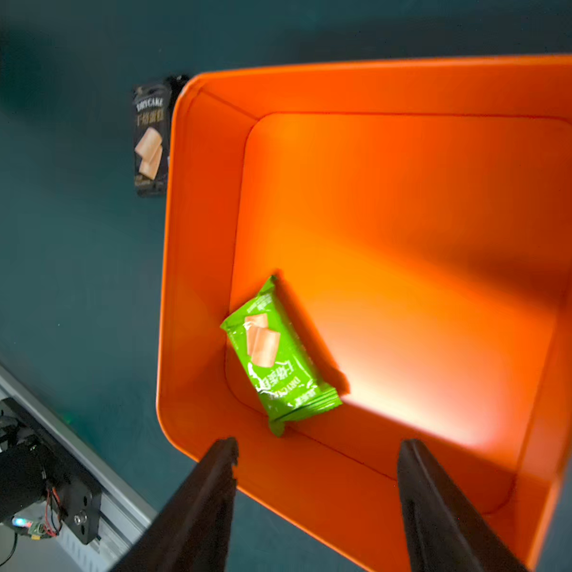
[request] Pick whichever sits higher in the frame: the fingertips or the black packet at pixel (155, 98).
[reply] The black packet at pixel (155, 98) is higher in the frame.
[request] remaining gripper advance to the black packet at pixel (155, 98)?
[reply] 19.0 centimeters or so.
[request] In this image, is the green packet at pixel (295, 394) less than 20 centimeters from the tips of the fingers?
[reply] Yes
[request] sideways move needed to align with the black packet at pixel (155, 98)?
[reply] I'd say 10.6 centimeters left.
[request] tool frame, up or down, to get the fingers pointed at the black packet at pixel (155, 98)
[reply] The gripper should go up.
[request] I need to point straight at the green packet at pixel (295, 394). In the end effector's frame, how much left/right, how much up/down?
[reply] Go 0.6 centimeters left and 5.4 centimeters down.
